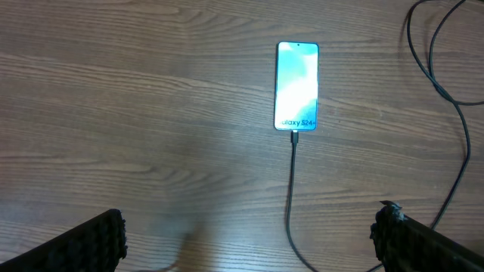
Operator question: how far should I jog the arm left/right and up/down to center on the phone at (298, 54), in mm? No need to be exact. Count right and up as positive. -> (99, 12)
How far ahead of the fingertips is the phone, measured along the gripper's pointing direction, in mm? No need to be exact. -> 387
